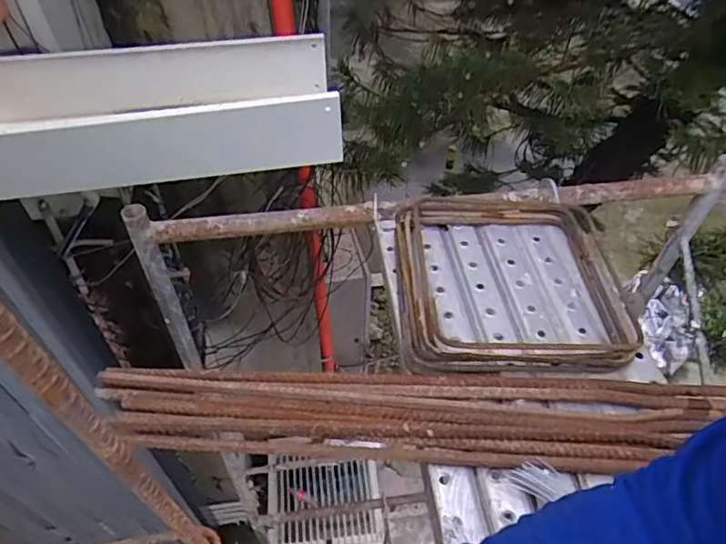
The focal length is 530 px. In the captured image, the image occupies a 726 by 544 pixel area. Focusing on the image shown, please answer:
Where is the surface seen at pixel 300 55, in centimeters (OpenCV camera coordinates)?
(-14.0, -48.8, 119.4)

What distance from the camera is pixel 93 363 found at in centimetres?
176.3

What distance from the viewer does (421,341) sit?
2.508 ft

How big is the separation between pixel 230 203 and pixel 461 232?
1.251 meters

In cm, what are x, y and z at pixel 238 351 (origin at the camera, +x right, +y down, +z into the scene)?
(-55.0, 35.2, 235.0)

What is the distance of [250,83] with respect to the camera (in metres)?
1.252

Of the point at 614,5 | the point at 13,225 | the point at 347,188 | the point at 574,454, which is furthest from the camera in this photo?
the point at 347,188

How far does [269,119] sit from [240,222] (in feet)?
0.653

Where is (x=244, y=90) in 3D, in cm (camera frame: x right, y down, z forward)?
(-28.4, -43.4, 127.1)

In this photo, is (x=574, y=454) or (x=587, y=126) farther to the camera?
(x=587, y=126)

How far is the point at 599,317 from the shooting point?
2.806ft

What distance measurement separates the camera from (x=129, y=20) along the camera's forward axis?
1.510 metres

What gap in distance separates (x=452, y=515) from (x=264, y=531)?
1905 millimetres

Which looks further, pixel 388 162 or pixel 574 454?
pixel 388 162

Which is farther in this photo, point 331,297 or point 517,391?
point 331,297

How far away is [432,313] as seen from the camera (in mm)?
819

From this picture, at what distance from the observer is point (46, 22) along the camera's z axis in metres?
1.157

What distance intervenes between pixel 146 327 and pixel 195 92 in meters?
1.032

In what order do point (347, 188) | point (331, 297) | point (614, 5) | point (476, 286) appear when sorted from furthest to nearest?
point (331, 297), point (347, 188), point (614, 5), point (476, 286)

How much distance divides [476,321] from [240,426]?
39.9 centimetres

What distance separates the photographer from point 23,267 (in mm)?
1423

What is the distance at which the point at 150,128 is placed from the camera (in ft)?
3.504

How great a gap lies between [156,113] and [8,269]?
0.672 metres
